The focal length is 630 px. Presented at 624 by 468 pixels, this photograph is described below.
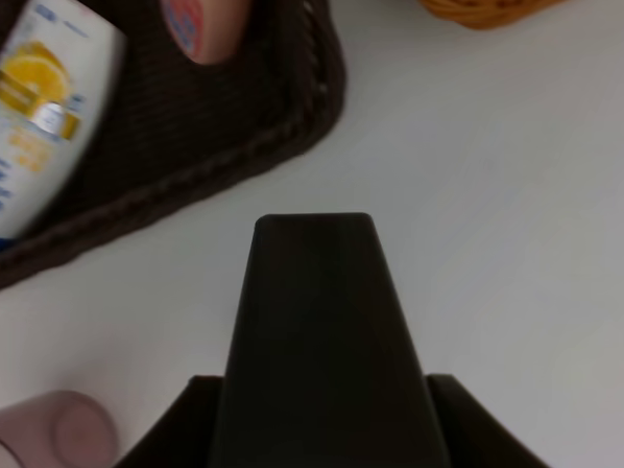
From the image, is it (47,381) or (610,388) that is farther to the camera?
(47,381)

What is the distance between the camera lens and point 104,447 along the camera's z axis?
1.196 ft

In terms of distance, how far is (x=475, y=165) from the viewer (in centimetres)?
34.2

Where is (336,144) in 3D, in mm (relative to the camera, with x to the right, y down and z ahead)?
(14, -50, 352)

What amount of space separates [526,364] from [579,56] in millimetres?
163

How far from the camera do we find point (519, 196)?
339mm

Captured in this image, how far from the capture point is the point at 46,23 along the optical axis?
32.5 cm

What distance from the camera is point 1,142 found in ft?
1.08

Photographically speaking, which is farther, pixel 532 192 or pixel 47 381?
pixel 47 381

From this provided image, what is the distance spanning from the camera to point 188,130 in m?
0.36

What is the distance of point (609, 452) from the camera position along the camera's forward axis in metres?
0.34

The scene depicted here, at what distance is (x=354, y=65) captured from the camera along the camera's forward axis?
13.76 inches

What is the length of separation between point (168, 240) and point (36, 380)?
0.12 meters

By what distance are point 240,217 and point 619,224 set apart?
202mm

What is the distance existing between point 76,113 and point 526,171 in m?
0.24

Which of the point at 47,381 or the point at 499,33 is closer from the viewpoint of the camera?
the point at 499,33

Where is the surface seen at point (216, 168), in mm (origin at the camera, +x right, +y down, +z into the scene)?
(-50, -34, 330)

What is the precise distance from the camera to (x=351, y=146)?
351mm

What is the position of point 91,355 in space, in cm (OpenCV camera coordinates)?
(-13.2, 7.3, 38.0)

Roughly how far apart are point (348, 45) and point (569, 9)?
0.377 feet

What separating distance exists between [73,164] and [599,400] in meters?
0.31
